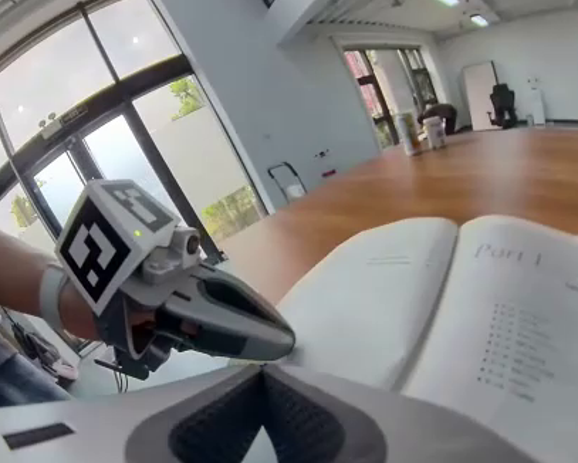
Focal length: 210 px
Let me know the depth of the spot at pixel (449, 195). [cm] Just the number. 35.8
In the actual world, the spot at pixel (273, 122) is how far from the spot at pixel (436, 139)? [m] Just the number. 2.448
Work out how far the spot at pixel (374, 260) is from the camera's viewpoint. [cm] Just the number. 22.5
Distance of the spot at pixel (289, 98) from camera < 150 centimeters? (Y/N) N
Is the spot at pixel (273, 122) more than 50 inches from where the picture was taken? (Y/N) Y
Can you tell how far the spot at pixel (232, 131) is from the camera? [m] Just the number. 2.606
